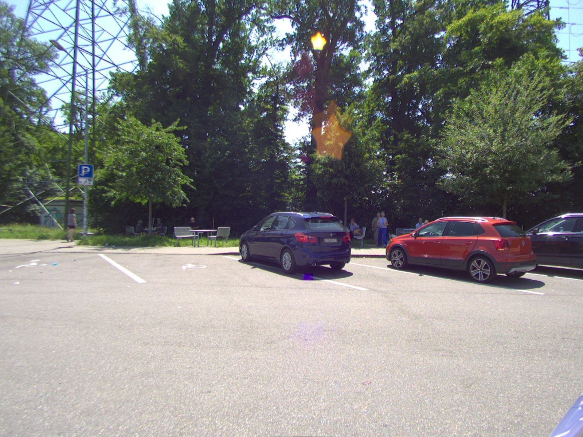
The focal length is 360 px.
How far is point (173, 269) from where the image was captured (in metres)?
9.79

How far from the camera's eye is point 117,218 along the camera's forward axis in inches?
1212

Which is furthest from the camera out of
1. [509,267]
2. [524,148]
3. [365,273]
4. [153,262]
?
[524,148]

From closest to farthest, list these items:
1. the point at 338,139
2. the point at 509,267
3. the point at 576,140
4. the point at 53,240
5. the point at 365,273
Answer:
the point at 509,267 < the point at 365,273 < the point at 338,139 < the point at 53,240 < the point at 576,140

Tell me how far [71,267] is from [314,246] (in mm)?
6708

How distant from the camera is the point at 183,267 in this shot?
395 inches

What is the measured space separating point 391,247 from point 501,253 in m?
3.19

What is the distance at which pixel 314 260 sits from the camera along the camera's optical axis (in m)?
8.83

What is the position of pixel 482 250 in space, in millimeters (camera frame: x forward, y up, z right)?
(8097, -697, 4367)

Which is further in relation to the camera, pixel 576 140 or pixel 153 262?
pixel 576 140

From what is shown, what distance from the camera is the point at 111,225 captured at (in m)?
32.0

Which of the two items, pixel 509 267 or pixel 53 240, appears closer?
pixel 509 267

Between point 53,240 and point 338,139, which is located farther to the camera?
point 53,240

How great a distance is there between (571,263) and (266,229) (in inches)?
319

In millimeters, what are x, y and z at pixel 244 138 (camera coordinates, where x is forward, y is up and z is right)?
(28519, 6056, -3668)

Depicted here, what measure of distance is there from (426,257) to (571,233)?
3756 millimetres

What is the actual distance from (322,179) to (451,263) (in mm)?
10578

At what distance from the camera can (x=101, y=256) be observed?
12947 mm

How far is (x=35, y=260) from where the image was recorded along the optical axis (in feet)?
38.4

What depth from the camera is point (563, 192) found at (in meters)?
19.2

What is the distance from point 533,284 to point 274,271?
6057mm

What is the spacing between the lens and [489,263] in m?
8.02

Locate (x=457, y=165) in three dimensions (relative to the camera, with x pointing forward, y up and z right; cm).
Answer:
(1793, 260, 836)
